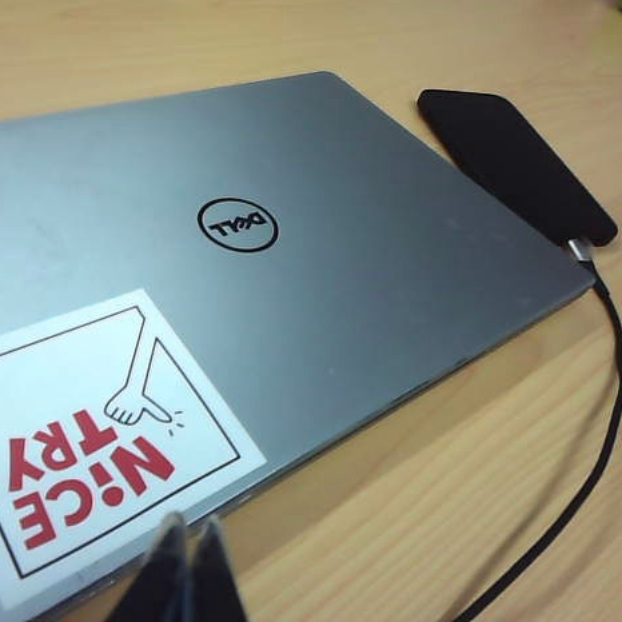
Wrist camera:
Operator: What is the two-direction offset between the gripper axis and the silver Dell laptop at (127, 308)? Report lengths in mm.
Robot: 42 mm to the left; 42 mm down
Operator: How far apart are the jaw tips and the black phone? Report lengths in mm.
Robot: 405 mm
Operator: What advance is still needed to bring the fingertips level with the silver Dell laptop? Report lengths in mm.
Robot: 148 mm
